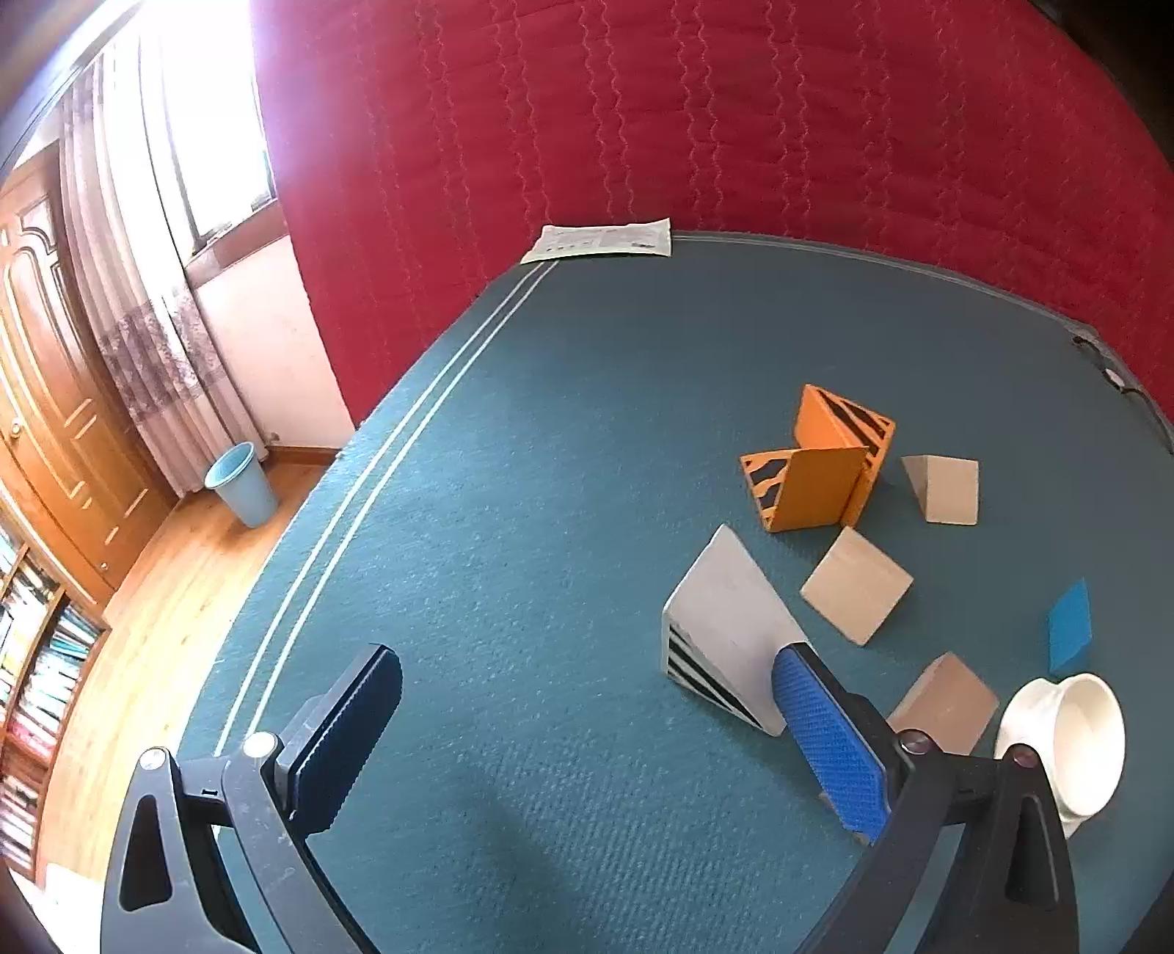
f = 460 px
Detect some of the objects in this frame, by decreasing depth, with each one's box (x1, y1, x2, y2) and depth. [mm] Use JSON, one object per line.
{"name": "blue trash bin", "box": [205, 442, 278, 528], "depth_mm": 1152}
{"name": "white paper sheet", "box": [520, 218, 671, 263], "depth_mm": 411}
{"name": "wooden block", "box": [795, 384, 896, 527], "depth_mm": 153}
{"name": "wooden block", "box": [902, 455, 979, 525], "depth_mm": 145}
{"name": "wooden block", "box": [740, 446, 865, 533], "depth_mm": 138}
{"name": "wooden block", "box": [801, 527, 913, 646], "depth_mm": 125}
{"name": "white triangular block", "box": [662, 525, 807, 735], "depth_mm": 105}
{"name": "wooden block", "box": [888, 652, 998, 755], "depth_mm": 92}

